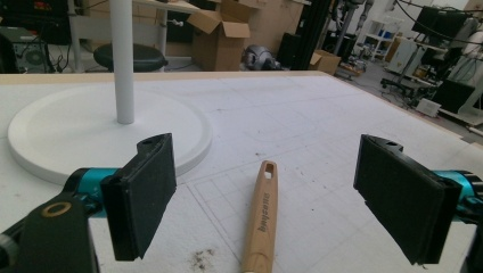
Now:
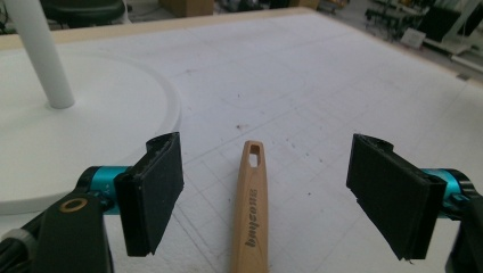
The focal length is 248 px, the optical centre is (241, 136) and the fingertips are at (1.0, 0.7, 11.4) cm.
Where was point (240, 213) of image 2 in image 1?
[255, 209]
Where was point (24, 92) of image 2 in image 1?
[98, 111]
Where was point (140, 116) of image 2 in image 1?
[181, 137]
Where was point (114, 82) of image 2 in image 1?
[163, 111]
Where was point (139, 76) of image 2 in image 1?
[181, 109]
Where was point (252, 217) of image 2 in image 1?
[264, 212]
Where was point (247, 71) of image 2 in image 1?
[267, 114]
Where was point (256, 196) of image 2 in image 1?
[269, 198]
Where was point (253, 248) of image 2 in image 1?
[264, 233]
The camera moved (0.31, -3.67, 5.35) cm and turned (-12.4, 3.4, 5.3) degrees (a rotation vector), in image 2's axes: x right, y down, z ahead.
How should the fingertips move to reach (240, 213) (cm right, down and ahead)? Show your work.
Match in image 1: (255, 209)
Lens distortion: small
Without the rotation = (255, 209) rotated by (12.4, -3.4, -5.3) degrees = (244, 152)
Parallax in y = 152 - 213 = -61 px
Pixels from centre = 152 - 136 = 16 px
Depth = (focal length * move down - pixels from centre * move ahead) / parallax = (248 * (-3.67) - 16 * 5.35) / (-61) = (-910.16 - 85.6) / (-61) = -995.76 / (-61) = 16.3 cm
Right of the camera = (x - centre x) * depth / focal length = (240 - 241) * 16.3 / 248 = -0.1 cm
Down from the camera = (y - centre y) * depth / focal length = (213 - 136) * 16.3 / 248 = 5.1 cm
From the fingertips = (right, down, depth) - fingertips = (-0.1, 5.1, 16.3) - (1.0, 0.7, 11.4) = (-1.1, 4.4, 4.9) cm
If I closed now, would that point be between the fingertips? no
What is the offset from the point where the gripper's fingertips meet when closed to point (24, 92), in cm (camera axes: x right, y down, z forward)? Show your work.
Match in image 1: (98, 111)
Lens distortion: small
Without the rotation = (98, 111) rotated by (12.4, -3.4, -5.3) degrees = (67, 68)
Parallax in x = 67 - 24 = 43 px
Pixels from centre = 67 - 241 = -174 px
Depth = (focal length * move right - pixels from centre * move ahead) / parallax = (248 * 0.31 - (-174) * 5.35) / 43 = (76.88 - (-930.9)) / 43 = 1007.78 / 43 = 23.4 cm
Right of the camera ≈ -20.7 cm
Down from the camera ≈ -4.2 cm
From the fingertips = (right, down, depth) - fingertips = (-20.7, -4.2, 23.4) - (1.0, 0.7, 11.4) = (-21.7, -4.9, 12.0) cm
If I closed now, would that point be between the fingertips? no
